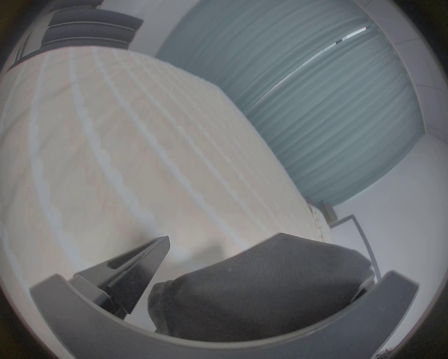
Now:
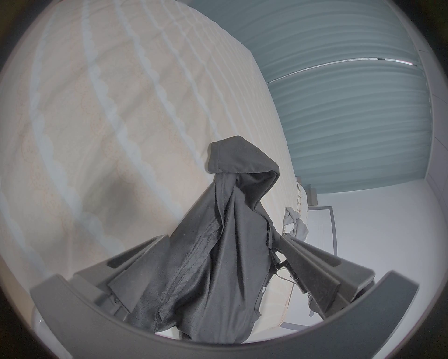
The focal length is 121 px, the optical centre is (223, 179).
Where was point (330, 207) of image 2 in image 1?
[352, 216]
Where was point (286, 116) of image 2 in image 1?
[274, 139]
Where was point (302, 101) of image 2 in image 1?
[284, 119]
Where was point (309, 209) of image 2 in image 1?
[331, 227]
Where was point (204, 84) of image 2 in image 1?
[116, 131]
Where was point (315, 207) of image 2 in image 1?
[336, 223]
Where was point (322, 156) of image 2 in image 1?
[325, 166]
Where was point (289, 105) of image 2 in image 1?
[273, 128]
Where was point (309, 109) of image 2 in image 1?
[294, 125]
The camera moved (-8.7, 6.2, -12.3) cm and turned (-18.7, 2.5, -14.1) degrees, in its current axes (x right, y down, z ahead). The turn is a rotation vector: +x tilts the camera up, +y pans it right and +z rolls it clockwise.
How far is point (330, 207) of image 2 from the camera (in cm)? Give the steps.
Match in image 1: (352, 216)
Lens distortion: too large to triangulate
Depth by eye: about 127.4 cm
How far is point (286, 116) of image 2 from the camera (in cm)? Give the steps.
Match in image 1: (274, 139)
Lens distortion: too large to triangulate
Depth by eye: about 119.7 cm
